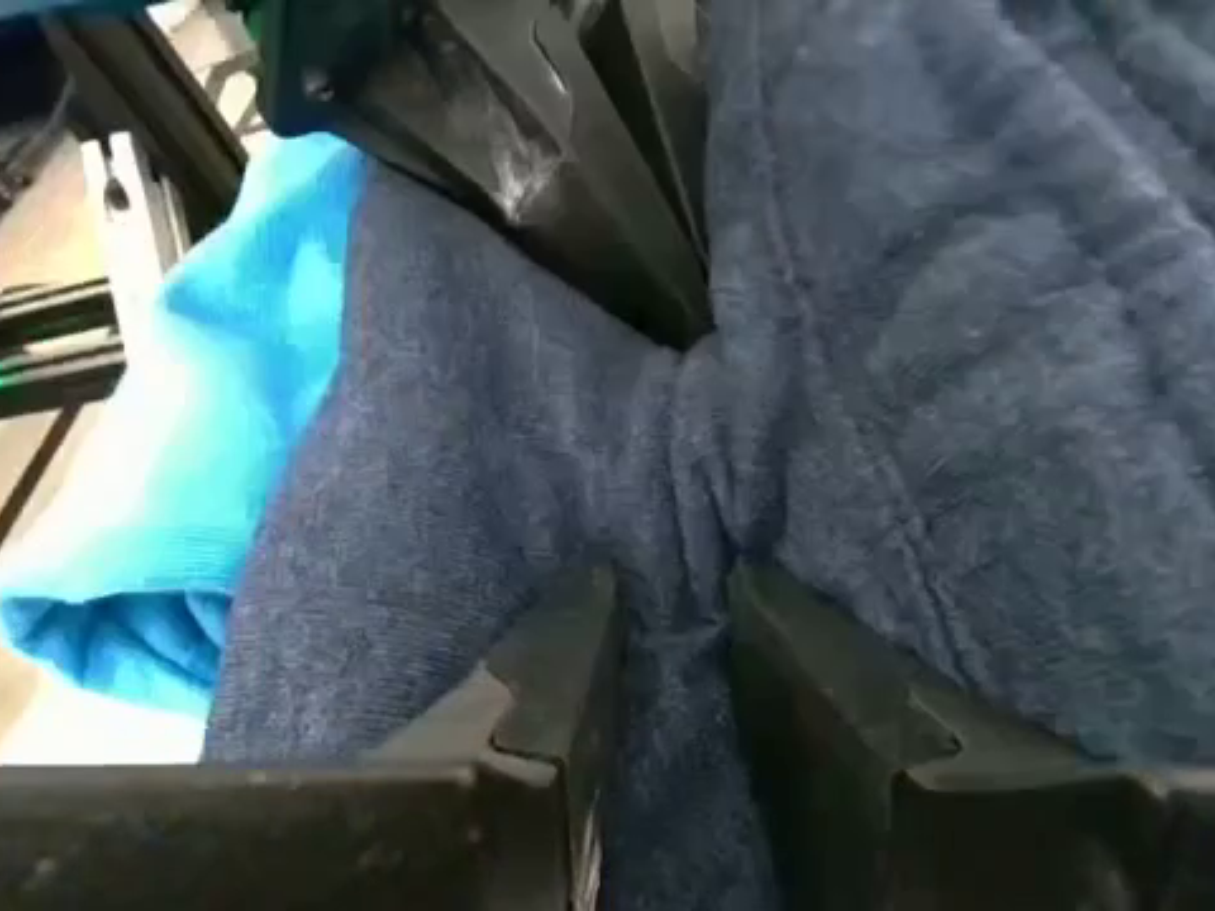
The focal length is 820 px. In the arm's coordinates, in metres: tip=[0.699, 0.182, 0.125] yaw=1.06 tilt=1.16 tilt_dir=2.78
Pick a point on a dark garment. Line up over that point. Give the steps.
Dark garment: at (672, 542)
Spot straight below the gripper: (670, 598)
Gap right in the picture: about 0.003 m
Gap up in the picture: about 0.001 m
Picture right, in the arm's axes = (cos(yaw), sin(yaw)) = (cos(1.06), sin(1.06)) = (0.489, 0.872)
Picture up, in the arm's axes = (-sin(yaw), cos(yaw)) = (-0.872, 0.489)
Move = gap right * picture right + gap up * picture up = 0.003 * (0.489, 0.872) + 0.001 * (-0.872, 0.489) = (0.001, 0.003) m
Target = tip + move = (0.699, 0.182) + (0.001, 0.003) = (0.700, 0.185) m
Distance to move = sqrt(0.001^2 + 0.003^2) = 0.003 m
Lined up already (within 0.02 m)? 0.003 < 0.02, so yes
